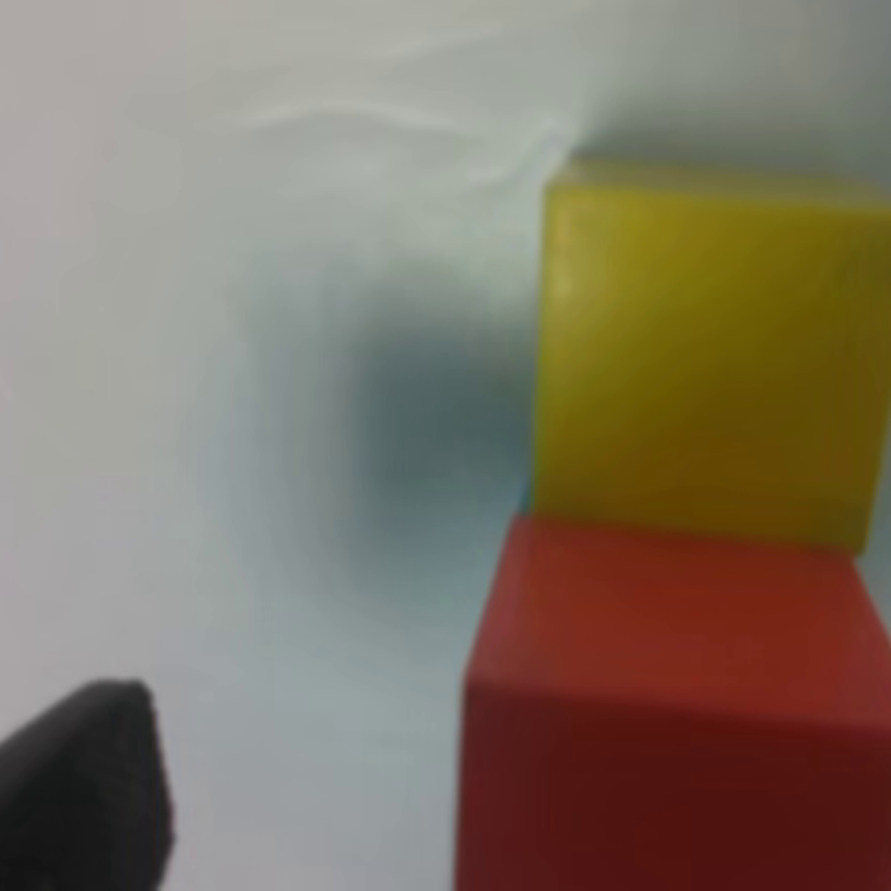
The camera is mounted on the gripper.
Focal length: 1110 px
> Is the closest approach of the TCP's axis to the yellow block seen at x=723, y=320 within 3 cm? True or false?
False
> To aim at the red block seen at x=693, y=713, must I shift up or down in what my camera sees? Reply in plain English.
For the fingers to point right at the red block seen at x=693, y=713, the wrist-cam view says move up.
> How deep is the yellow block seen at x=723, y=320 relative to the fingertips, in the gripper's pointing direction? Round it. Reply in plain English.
Depth-wise, along the approach, the yellow block seen at x=723, y=320 lies in front of the fingers by 2 cm.
